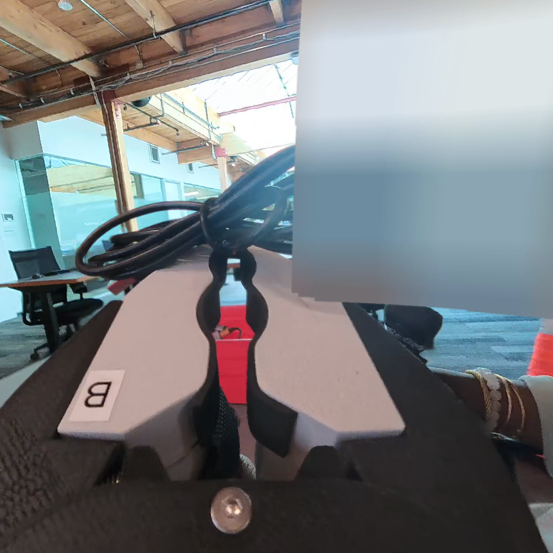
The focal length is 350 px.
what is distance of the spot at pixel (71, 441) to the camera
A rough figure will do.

~6 centimeters

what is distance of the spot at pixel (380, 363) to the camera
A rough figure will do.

~8 centimeters

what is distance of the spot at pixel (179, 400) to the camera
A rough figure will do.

~7 centimeters

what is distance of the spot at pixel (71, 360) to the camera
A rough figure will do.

~8 centimeters

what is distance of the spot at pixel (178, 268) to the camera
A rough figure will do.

~11 centimeters

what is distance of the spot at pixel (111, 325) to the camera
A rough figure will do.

~9 centimeters

